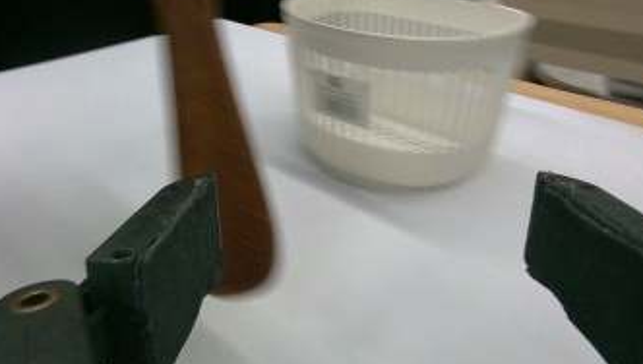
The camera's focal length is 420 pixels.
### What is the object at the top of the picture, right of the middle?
It is a white plastic basket with slotted sides.

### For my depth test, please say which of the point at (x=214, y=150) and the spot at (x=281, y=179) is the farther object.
spot at (x=281, y=179)

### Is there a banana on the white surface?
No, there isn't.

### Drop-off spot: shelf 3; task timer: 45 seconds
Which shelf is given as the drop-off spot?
The drop-off spot is shelf 3.

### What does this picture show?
A dark gripper is open over a white surface, with a brown wooden handle-like object near its left jaw and a white slotted plastic basket behind.

